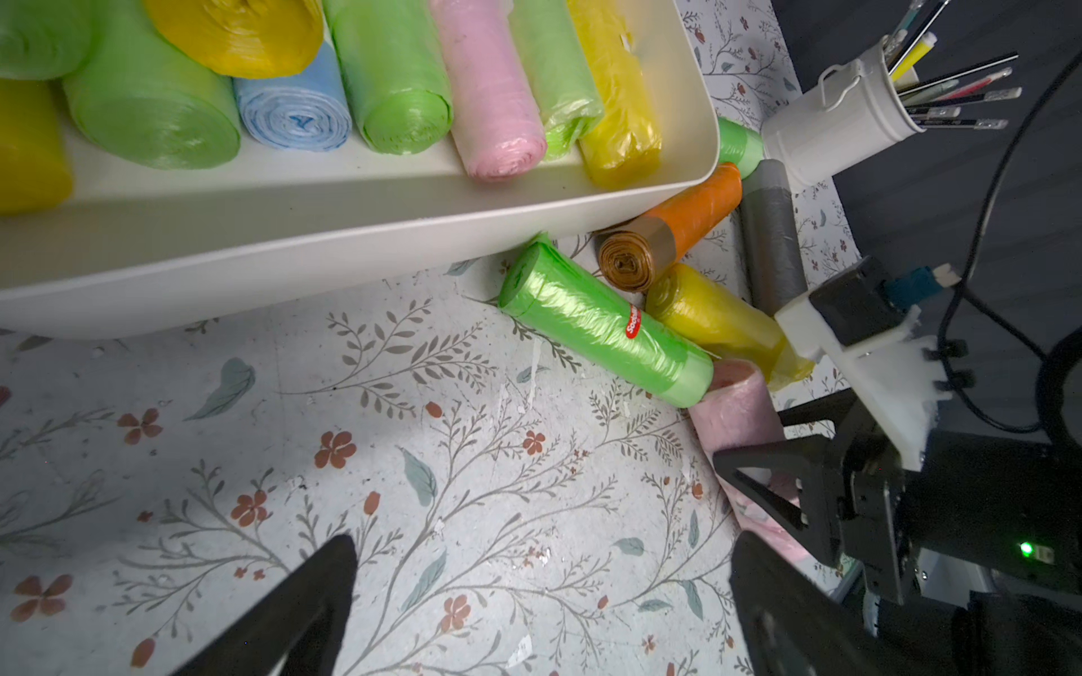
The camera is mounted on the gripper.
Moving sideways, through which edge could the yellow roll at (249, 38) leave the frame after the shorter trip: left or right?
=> left
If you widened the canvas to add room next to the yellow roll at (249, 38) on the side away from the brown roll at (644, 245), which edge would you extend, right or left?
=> left
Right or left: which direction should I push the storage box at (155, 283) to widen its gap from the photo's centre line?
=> left
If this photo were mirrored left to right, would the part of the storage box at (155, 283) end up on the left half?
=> no
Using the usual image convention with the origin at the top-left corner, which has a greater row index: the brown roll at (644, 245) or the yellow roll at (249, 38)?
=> the brown roll
